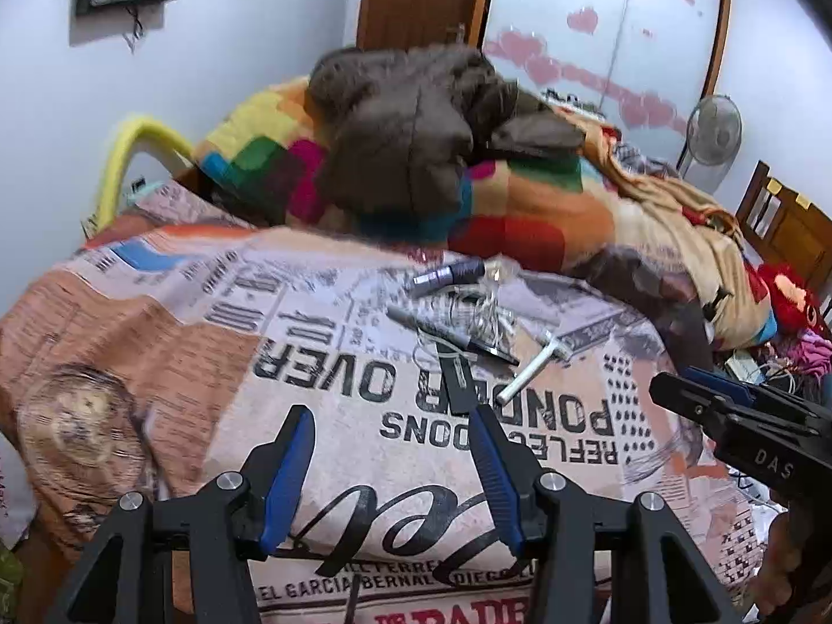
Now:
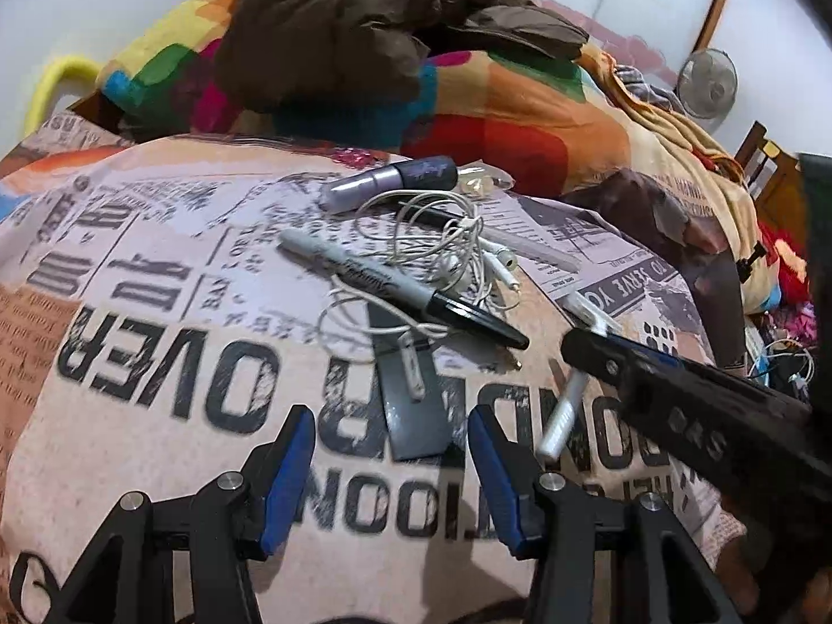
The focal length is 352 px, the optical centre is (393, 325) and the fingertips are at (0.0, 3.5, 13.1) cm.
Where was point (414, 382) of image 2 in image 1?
[461, 380]
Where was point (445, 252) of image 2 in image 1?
[476, 317]
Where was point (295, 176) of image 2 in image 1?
[386, 268]
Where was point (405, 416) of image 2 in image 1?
[456, 395]
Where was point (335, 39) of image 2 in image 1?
[409, 177]
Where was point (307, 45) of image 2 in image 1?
[390, 178]
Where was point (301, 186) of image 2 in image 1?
[392, 276]
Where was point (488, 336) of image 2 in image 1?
[499, 361]
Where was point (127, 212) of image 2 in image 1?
[278, 283]
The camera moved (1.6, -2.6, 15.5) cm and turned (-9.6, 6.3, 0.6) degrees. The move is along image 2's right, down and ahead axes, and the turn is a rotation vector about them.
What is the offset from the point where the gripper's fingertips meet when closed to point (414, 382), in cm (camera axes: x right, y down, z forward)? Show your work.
Same point in image 1: (461, 380)
Lens distortion: small
Without the rotation = (461, 380) rotated by (9.6, -6.3, -0.6) degrees = (421, 320)
Parallax in y = 320 − 382 = -62 px
Pixels from centre = 320 − 325 = -5 px
Depth = (focal length × move down − pixels from centre × move ahead) ÷ parallax = (352 × (-2.6) − (-5) × 15.5) ÷ (-62) = (-915.2 − (-77.5)) ÷ (-62) = -837.7 ÷ (-62) = 13.5 cm
Right of the camera = (x − centre x) × depth ÷ focal length = (414 − 393) × 13.5 ÷ 352 = 0.8 cm
Down from the camera = (y − centre y) × depth ÷ focal length = (382 − 325) × 13.5 ÷ 352 = 2.2 cm
Offset = (right, down, depth) − fingertips = (0.8, 2.2, 13.5) − (0.0, 3.5, 13.1) = (0.8, -1.3, 0.4) cm
Would the fingertips close on that exact spot? maybe
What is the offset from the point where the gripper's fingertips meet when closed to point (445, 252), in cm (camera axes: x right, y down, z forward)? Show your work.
Same point in image 1: (476, 317)
Lens distortion: small
Without the rotation = (476, 317) rotated by (9.6, -6.3, -0.6) degrees = (437, 257)
Parallax in x = 437 − 445 = -8 px, too small to triangulate
Depth by eye ≈ 18.4 cm
Right of the camera = (x − centre x) × depth ÷ focal length = (445 − 393) × 18.4 ÷ 352 = 2.7 cm
Down from the camera = (y − centre y) × depth ÷ focal length = (252 − 325) × 18.4 ÷ 352 = -3.8 cm
Offset = (right, down, depth) − fingertips = (2.7, -3.8, 18.4) − (0.0, 3.5, 13.1) = (2.7, -7.3, 5.3) cm
Would the fingertips close on that exact spot? no
